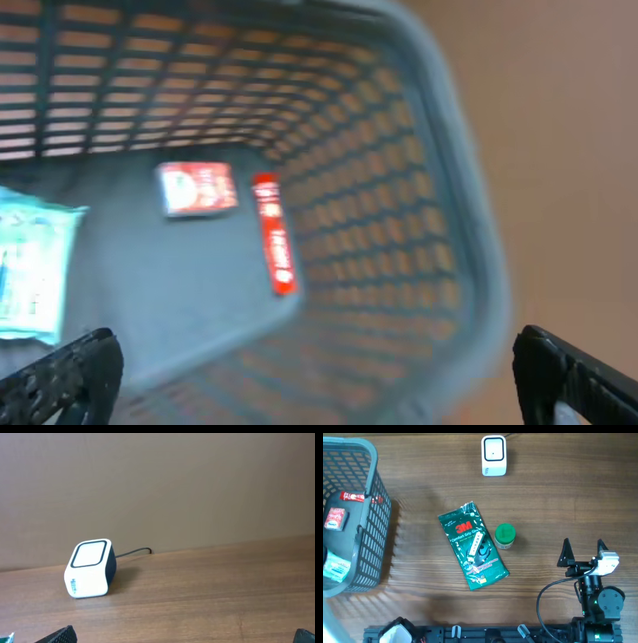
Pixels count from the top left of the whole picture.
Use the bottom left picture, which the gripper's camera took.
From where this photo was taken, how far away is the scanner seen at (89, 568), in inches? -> Estimated at 18.3 inches.
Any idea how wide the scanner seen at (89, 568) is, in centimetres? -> It's about 10.5 centimetres across.
